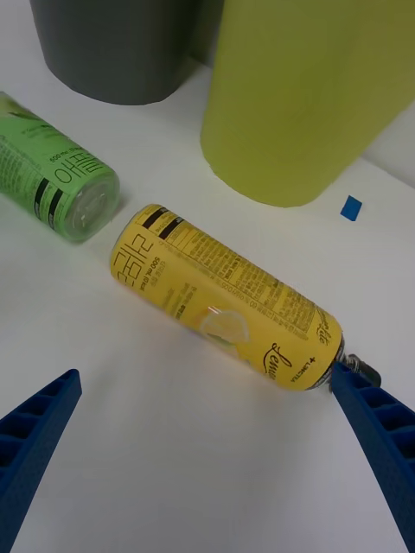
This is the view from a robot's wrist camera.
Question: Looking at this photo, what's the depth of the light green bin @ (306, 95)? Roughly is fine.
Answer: 0.24 meters.

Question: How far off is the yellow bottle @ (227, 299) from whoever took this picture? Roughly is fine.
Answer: 0.22 meters.

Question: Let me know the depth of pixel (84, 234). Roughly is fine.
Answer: 0.27 meters.

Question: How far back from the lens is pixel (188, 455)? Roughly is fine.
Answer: 0.22 meters.

